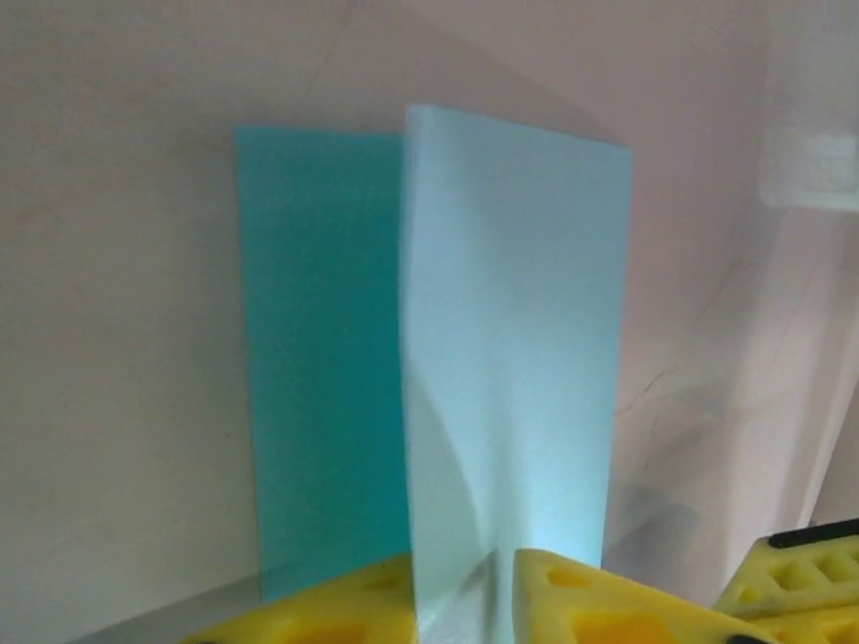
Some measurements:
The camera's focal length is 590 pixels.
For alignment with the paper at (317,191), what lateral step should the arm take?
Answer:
0.9 inches left
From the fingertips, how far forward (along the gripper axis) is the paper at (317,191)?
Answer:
0.5 inches
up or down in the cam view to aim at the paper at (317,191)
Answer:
up
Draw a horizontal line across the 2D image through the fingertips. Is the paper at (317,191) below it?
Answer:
no
